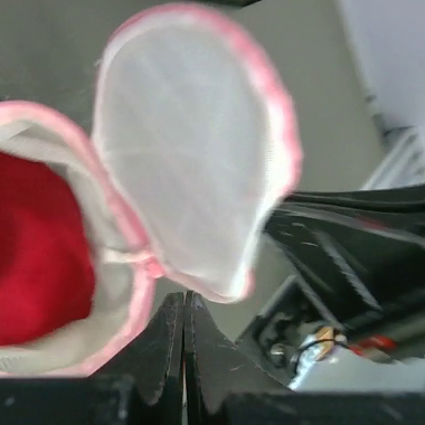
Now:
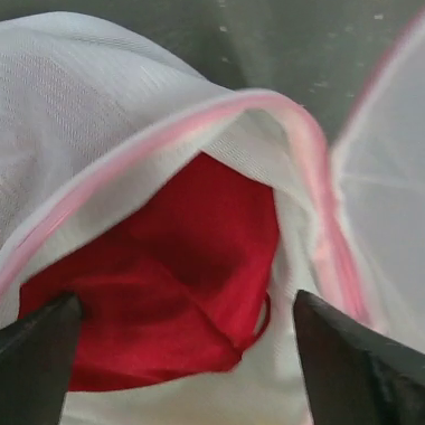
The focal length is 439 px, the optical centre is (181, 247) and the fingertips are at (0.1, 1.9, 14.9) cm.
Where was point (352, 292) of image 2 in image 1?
[137, 230]
